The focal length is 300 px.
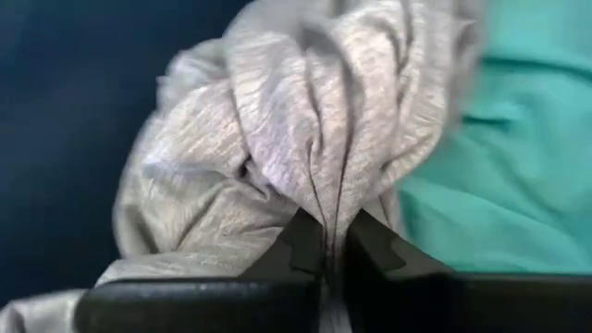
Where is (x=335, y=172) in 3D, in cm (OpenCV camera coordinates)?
(1.2, 0.2, 9.2)

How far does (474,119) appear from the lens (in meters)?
0.15

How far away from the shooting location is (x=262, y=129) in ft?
0.33

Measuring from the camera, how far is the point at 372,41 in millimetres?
104

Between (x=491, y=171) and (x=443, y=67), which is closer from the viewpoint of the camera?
(x=443, y=67)

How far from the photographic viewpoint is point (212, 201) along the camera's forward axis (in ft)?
0.35

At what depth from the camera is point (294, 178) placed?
92 millimetres

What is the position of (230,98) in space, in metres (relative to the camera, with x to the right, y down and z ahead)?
(-0.024, -0.025, 0.110)

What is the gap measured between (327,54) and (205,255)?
8.0 cm

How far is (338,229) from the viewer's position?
0.291ft

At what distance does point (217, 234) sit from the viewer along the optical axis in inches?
4.02

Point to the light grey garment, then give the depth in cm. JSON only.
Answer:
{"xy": [305, 139], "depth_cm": 9.4}

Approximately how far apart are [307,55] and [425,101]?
46 mm

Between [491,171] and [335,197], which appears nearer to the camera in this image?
[335,197]

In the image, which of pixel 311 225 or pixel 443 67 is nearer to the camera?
pixel 311 225

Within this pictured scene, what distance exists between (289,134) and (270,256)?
43mm

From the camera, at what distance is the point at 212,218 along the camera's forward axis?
0.337 ft

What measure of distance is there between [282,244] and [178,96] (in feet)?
0.26
